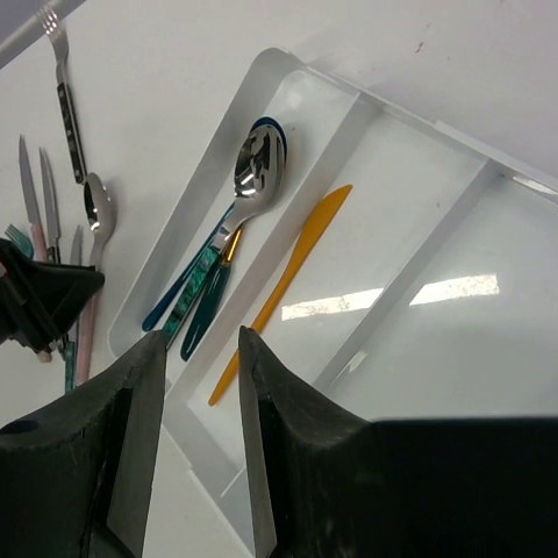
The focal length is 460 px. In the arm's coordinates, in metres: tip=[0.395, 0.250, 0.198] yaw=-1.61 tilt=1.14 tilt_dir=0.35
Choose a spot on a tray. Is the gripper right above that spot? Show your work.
Tray: pixel (436, 302)
Going straight down, the gripper lands at: (384, 340)
Offset right in the picture ~ 0.031 m
Offset up in the picture ~ 0.020 m
Picture right, in the arm's axes = (cos(yaw), sin(yaw)) = (cos(-1.61), sin(-1.61)) = (-0.039, -0.999)
Picture up, in the arm's axes = (-sin(yaw), cos(yaw)) = (0.999, -0.039)
Move = offset right * picture right + offset up * picture up = 0.031 * (-0.039, -0.999) + 0.020 * (0.999, -0.039) = (0.019, -0.032) m
Goal = tip + move = (0.395, 0.250) + (0.019, -0.032) = (0.414, 0.218) m
Distance to move = sqrt(0.019**2 + (-0.032)**2) = 0.037 m
Lined up (within 0.02 m)? 0.037 >= 0.02, so no
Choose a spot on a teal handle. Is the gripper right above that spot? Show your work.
Teal handle: pixel (208, 258)
Going straight down, the gripper lands at: (384, 340)
Offset right in the picture ~ -0.122 m
Offset up in the picture ~ 0.062 m
Picture right, in the arm's axes = (cos(yaw), sin(yaw)) = (cos(-1.61), sin(-1.61)) = (-0.039, -0.999)
Picture up, in the arm's axes = (-sin(yaw), cos(yaw)) = (0.999, -0.039)
Move = offset right * picture right + offset up * picture up = -0.122 * (-0.039, -0.999) + 0.062 * (0.999, -0.039) = (0.067, 0.119) m
Goal = tip + move = (0.395, 0.250) + (0.067, 0.119) = (0.462, 0.369) m
Distance to move = sqrt(0.067**2 + 0.119**2) = 0.137 m
Lined up (within 0.02 m)? 0.137 >= 0.02, so no
